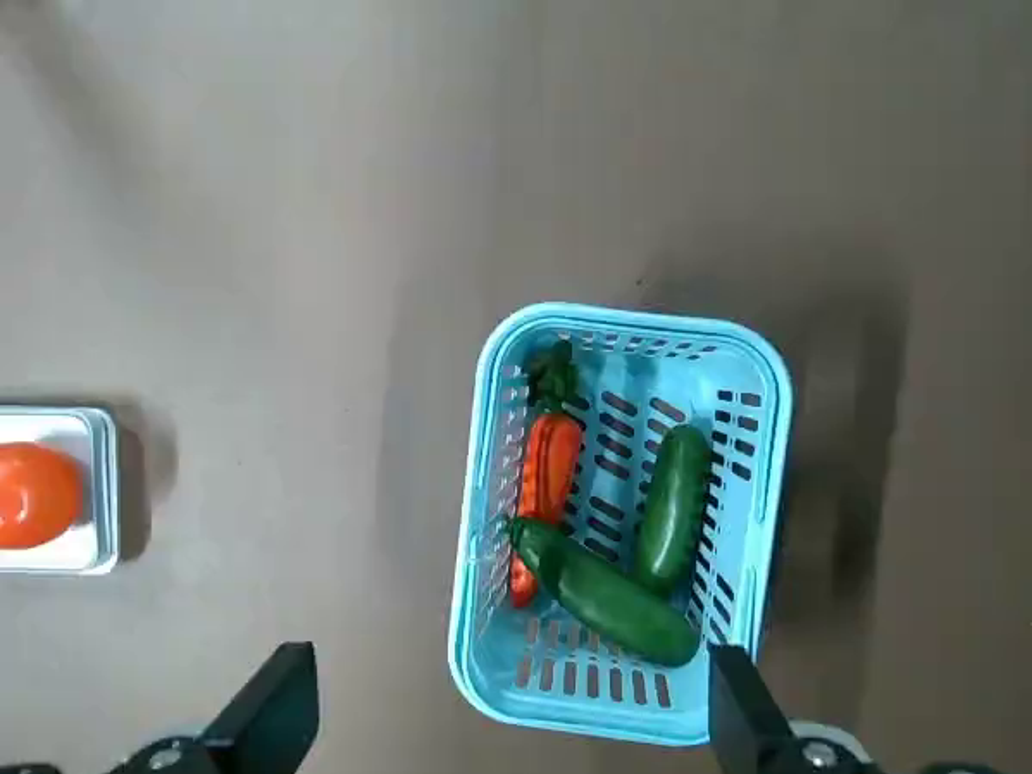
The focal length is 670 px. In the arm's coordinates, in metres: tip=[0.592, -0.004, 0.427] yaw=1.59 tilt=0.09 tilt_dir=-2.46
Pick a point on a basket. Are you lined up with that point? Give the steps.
Basket: at (629, 324)
Where the gripper would land: (571, 462)
Offset right in the picture ≈ 0.041 m
Offset up in the picture ≈ 0.099 m
Picture right, in the arm's axes = (cos(yaw), sin(yaw)) = (cos(1.59), sin(1.59)) = (-0.019, 1.000)
Picture up, in the arm's axes = (-sin(yaw), cos(yaw)) = (-1.000, -0.019)
Move = offset right × picture right + offset up × picture up = 0.041 × (-0.019, 1.000) + 0.099 × (-1.000, -0.019) = (-0.100, 0.039) m
New position = tip + move = (0.592, -0.004) + (-0.100, 0.039) = (0.492, 0.035) m
Distance to move = √((-0.100)² + 0.039²) = 0.107 m
Lined up (within 0.02 m)? 0.107 ≥ 0.02, so no
